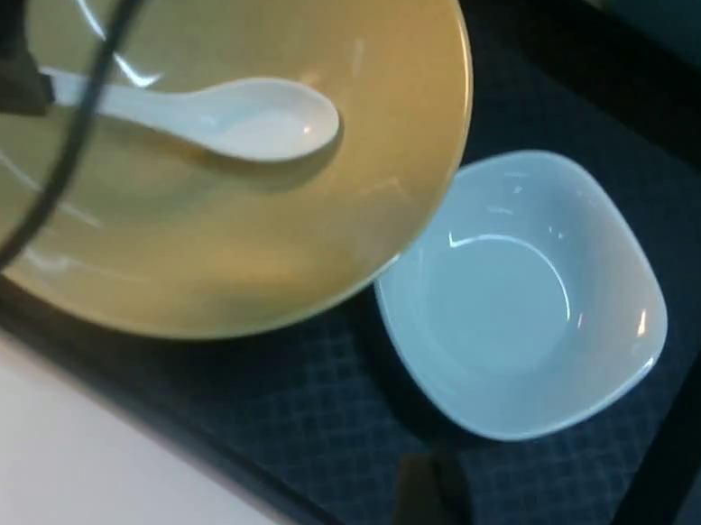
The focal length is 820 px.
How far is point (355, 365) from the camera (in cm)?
39.0
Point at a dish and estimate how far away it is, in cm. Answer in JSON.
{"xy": [527, 319], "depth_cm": 40.5}
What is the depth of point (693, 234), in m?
0.43
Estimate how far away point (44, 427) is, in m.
0.37
